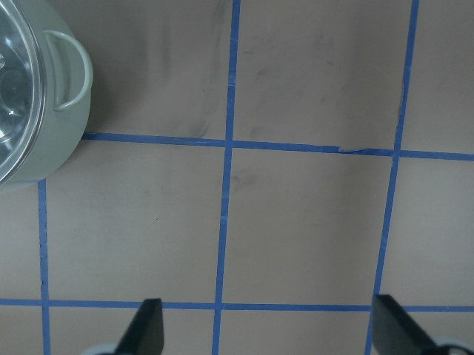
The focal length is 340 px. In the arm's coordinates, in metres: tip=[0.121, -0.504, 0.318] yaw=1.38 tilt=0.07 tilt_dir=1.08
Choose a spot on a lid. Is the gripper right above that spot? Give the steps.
Lid: pixel (22, 92)
Where the gripper would land: (232, 194)
Error right in the image ~ -0.241 m
Error up in the image ~ 0.134 m
Image right, in the arm's axes = (cos(yaw), sin(yaw)) = (cos(1.38), sin(1.38)) = (0.190, 0.982)
Image up, in the arm's axes = (-sin(yaw), cos(yaw)) = (-0.982, 0.190)
Move = error right * image right + error up * image up = -0.241 * (0.190, 0.982) + 0.134 * (-0.982, 0.190) = (-0.177, -0.211) m
Goal = tip + move = (0.121, -0.504) + (-0.177, -0.211) = (-0.056, -0.715) m
Distance to move = sqrt((-0.177)**2 + (-0.211)**2) = 0.275 m
Lined up (within 0.02 m)? 0.275 >= 0.02, so no
